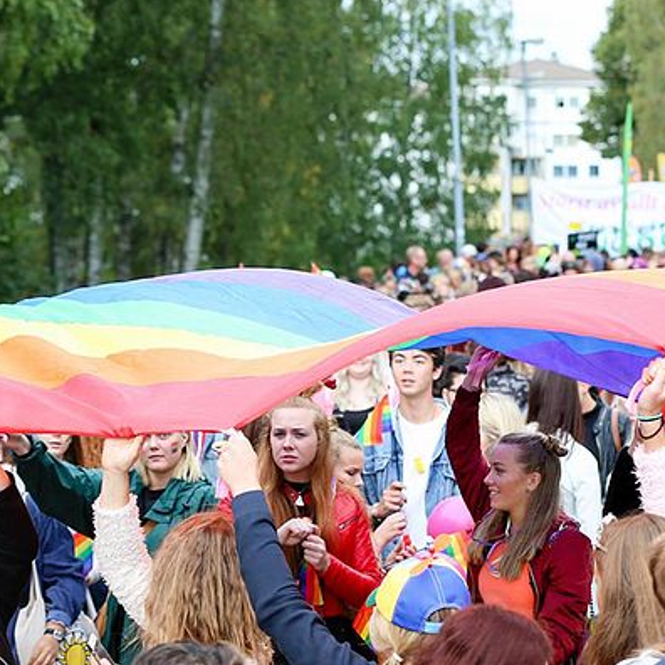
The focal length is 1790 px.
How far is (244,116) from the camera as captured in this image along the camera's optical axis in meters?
29.6

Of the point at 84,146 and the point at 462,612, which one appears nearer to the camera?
the point at 462,612

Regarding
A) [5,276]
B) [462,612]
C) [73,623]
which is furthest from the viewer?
[5,276]

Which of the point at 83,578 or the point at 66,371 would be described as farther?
the point at 83,578

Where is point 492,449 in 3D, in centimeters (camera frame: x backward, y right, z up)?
(-588, 53, -38)

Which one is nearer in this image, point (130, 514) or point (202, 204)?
point (130, 514)

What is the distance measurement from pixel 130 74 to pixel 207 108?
58.4 inches

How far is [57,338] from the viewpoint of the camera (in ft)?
16.7

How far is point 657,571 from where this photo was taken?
4134 mm

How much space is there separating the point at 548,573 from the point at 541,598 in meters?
0.08

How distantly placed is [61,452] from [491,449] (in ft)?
6.00

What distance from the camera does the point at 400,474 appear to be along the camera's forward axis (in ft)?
26.1

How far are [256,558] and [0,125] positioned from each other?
23.8 metres

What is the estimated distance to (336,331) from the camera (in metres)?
5.58

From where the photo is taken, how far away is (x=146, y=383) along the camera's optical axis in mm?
5008

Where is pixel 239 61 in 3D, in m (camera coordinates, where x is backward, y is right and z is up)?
(-29.00, -1.51, 4.37)

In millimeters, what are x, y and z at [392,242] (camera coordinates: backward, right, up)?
(-40864, 1354, 2041)

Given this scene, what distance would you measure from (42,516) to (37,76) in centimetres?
1943

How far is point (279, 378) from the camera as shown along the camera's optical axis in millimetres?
4903

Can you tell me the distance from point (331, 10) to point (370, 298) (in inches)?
973

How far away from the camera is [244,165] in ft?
99.1

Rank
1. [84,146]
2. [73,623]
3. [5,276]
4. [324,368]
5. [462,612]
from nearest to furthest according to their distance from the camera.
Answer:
[462,612]
[324,368]
[73,623]
[84,146]
[5,276]

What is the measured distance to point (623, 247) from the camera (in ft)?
89.5
